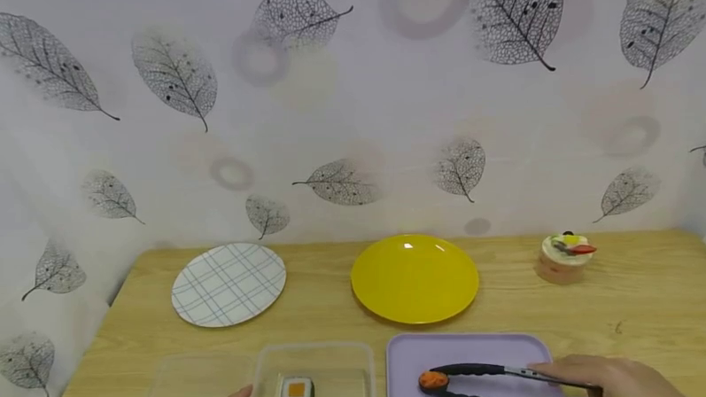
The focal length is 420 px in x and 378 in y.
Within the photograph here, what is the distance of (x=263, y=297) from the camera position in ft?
2.22

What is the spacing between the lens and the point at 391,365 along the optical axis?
0.55 meters

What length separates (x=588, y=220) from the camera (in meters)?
0.72

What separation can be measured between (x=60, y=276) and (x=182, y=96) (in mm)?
339

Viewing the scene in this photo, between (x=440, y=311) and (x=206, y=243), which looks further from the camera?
(x=206, y=243)

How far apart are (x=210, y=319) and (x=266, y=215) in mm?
215

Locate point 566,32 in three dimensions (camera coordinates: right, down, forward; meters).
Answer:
(0.247, -0.211, 0.534)

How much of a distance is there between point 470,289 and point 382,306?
13.7 centimetres

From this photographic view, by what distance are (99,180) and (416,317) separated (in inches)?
22.48

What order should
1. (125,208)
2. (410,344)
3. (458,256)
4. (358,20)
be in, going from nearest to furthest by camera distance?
1. (358,20)
2. (410,344)
3. (458,256)
4. (125,208)

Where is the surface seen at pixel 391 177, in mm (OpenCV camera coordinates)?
(60, -36, 675)

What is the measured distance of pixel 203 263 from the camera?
0.74 m

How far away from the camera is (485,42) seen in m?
0.54

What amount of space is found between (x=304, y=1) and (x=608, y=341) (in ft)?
2.04

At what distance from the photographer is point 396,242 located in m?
0.65

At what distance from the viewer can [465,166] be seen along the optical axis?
66.1 centimetres

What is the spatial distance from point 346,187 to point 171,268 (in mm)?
364

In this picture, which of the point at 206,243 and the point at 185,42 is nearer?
the point at 185,42

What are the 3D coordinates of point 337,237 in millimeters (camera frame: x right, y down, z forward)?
(-28, 79, 758)

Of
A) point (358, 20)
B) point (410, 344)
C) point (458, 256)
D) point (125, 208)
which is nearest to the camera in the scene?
point (358, 20)

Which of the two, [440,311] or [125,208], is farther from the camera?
[125,208]

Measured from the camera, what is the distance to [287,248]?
0.76 meters

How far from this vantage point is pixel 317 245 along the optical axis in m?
0.76
